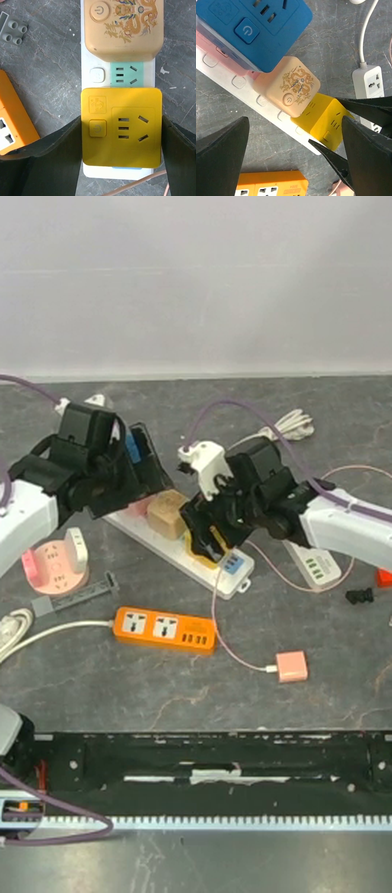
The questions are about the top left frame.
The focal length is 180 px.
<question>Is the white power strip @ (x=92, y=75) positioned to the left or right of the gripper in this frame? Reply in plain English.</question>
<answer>To center on the white power strip @ (x=92, y=75), the arm must translate left.</answer>
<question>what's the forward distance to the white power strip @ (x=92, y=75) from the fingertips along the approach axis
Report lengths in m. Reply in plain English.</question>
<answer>For the fingertips to be even with the white power strip @ (x=92, y=75), the arm must advance 0.054 m.</answer>
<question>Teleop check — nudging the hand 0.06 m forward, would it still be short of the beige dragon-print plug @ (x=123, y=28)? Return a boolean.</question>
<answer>False</answer>
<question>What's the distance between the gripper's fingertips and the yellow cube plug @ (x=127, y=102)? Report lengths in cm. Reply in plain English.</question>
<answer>Distance from the claw tips to the yellow cube plug @ (x=127, y=102) is estimated at 2.8 cm.</answer>
